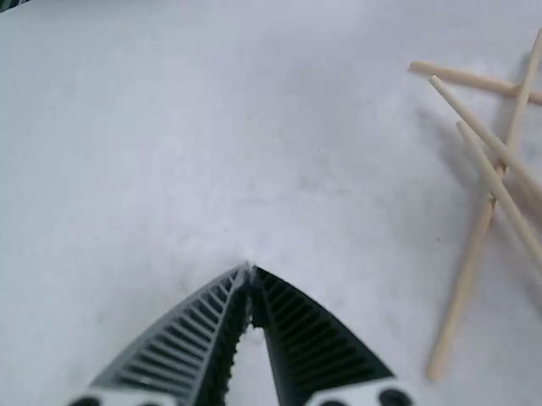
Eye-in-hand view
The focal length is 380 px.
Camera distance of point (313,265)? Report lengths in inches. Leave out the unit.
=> 7.8
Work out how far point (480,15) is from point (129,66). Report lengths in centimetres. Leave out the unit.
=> 25.5
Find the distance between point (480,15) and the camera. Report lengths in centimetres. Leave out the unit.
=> 23.0
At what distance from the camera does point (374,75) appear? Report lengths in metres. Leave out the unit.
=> 0.235
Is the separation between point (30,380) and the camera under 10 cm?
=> no
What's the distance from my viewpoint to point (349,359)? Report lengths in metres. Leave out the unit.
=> 0.089
